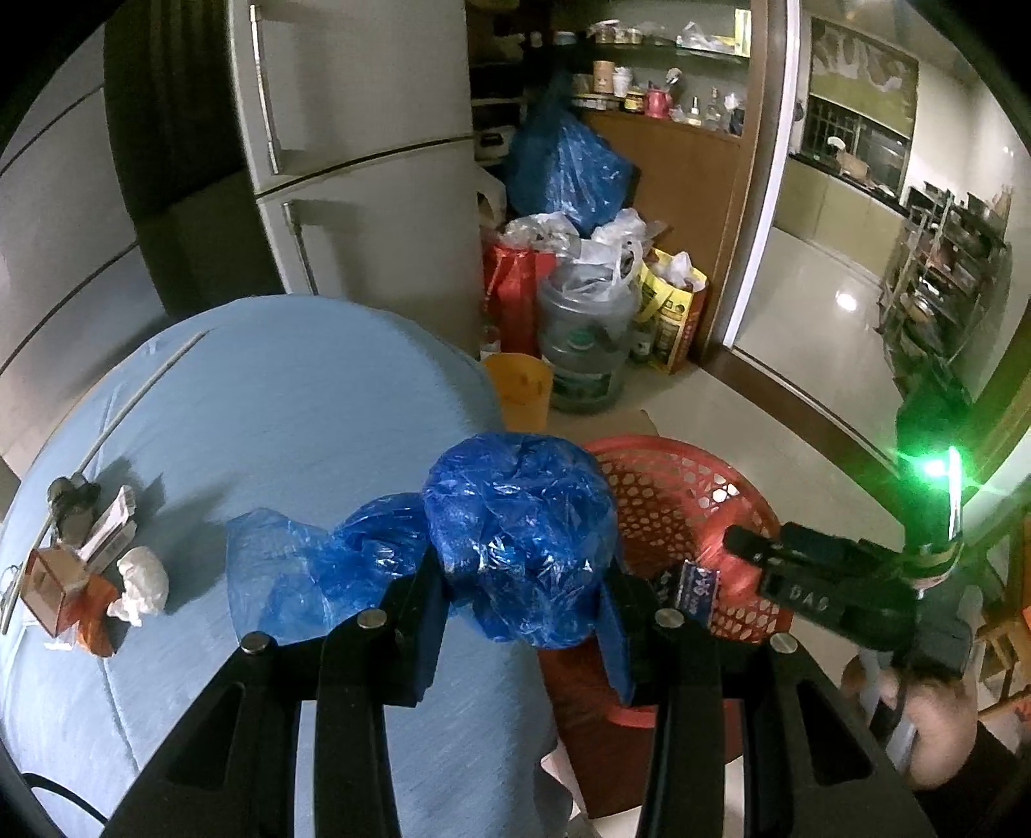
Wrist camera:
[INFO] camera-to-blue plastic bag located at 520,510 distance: 10 cm.
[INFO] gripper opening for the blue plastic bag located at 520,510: 5 cm.
